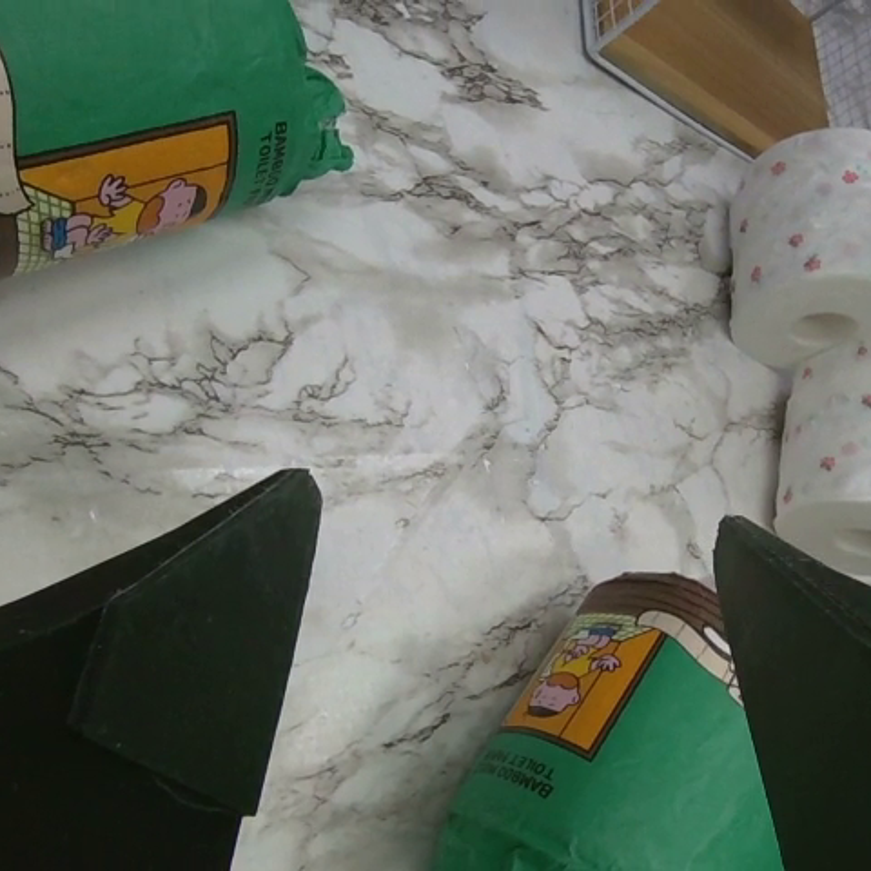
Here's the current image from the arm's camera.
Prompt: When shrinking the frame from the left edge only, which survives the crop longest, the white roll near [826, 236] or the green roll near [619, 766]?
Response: the white roll

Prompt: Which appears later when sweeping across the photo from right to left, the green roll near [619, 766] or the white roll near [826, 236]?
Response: the green roll

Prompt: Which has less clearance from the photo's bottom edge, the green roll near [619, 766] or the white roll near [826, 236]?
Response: the green roll

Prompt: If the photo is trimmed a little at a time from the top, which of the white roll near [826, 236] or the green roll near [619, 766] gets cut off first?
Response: the white roll

